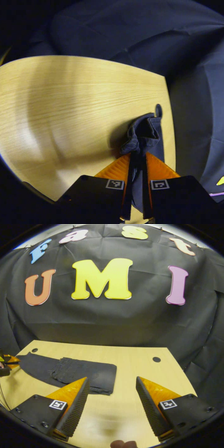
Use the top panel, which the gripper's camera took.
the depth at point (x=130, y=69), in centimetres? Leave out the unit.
22
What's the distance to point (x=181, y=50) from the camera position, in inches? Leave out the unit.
10
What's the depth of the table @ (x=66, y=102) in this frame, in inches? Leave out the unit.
5
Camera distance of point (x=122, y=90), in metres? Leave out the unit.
0.20
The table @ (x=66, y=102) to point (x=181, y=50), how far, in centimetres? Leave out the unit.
44
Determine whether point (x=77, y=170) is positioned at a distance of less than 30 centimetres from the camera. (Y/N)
Y
